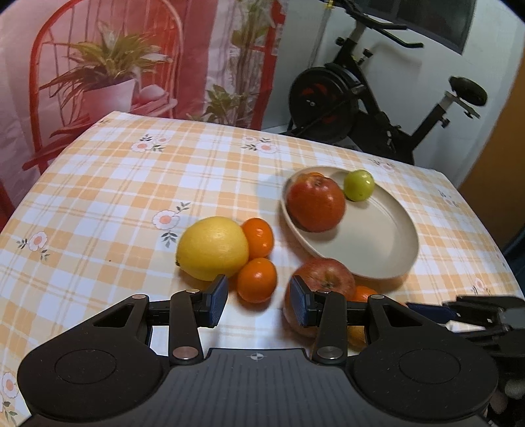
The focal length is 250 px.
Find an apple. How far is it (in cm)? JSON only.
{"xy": [316, 202], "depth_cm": 25.7}
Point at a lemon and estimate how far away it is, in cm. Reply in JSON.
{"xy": [212, 248], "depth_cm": 19.4}
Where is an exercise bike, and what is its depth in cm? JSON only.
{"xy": [325, 95], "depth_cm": 122.3}
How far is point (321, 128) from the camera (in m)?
1.361
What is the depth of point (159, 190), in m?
0.297
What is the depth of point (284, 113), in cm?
159.2
